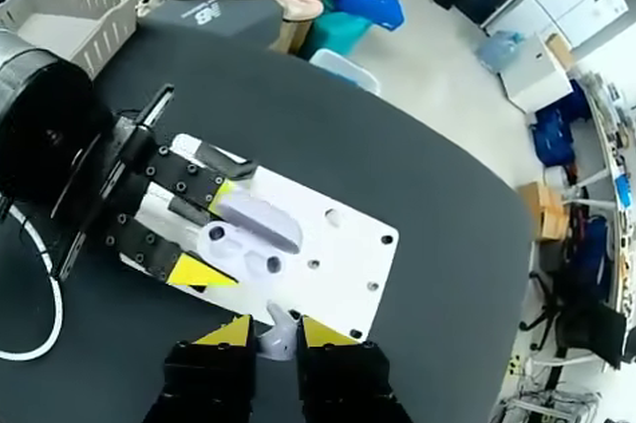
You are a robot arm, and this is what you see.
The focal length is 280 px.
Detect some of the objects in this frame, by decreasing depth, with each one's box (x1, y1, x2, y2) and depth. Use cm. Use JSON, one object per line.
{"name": "teal plastic bin", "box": [299, 12, 372, 59], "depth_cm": 98.7}
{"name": "white mounting plate", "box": [135, 134, 399, 341], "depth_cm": 31.4}

